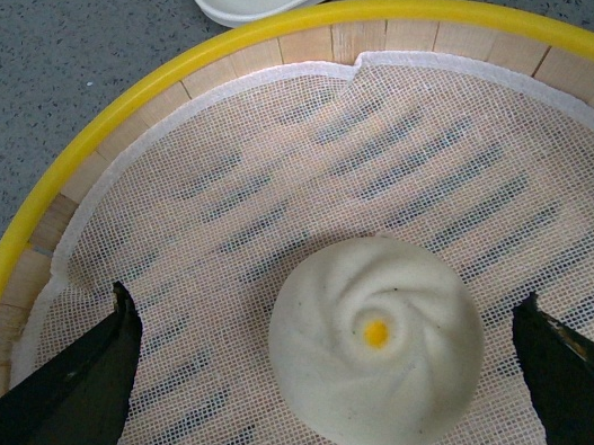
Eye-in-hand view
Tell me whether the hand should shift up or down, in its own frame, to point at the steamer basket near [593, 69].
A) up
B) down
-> A)
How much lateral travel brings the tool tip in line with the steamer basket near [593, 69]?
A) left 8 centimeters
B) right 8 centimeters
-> B)
